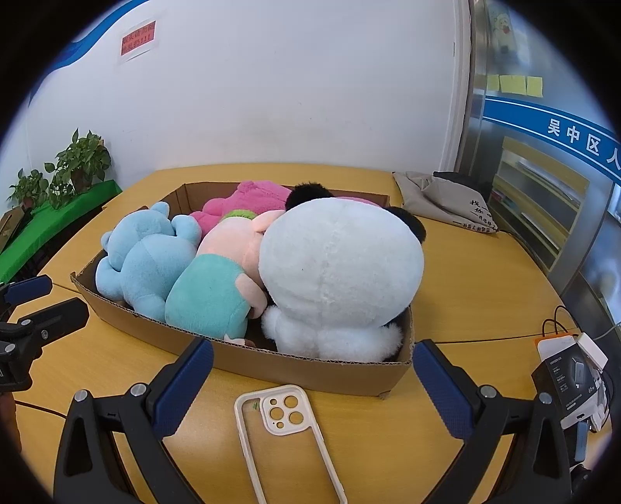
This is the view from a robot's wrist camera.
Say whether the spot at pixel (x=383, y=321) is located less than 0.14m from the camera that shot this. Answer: No
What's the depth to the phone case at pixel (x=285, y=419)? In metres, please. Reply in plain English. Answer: Along the camera's viewing axis, the phone case at pixel (x=285, y=419) is 0.208m out.
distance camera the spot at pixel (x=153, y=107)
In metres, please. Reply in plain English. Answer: In camera coordinates, the spot at pixel (x=153, y=107) has a depth of 0.740m.
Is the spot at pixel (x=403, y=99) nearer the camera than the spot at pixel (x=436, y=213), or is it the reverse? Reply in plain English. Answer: When the spot at pixel (x=403, y=99) and the spot at pixel (x=436, y=213) are compared by distance to the camera, the closer is the spot at pixel (x=436, y=213).
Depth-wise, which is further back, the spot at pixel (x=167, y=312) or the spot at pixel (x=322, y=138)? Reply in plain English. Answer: Measured from the camera, the farther of the spot at pixel (x=167, y=312) and the spot at pixel (x=322, y=138) is the spot at pixel (x=322, y=138).
